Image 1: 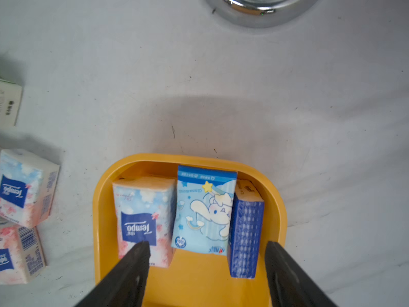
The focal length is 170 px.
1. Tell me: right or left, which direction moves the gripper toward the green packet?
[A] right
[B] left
B
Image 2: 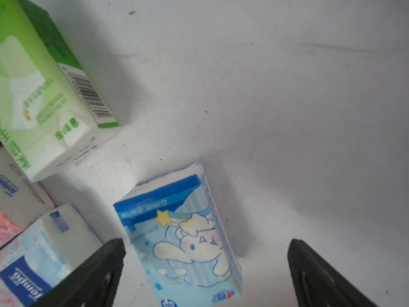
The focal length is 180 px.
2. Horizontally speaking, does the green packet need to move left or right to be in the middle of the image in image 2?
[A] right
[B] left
A
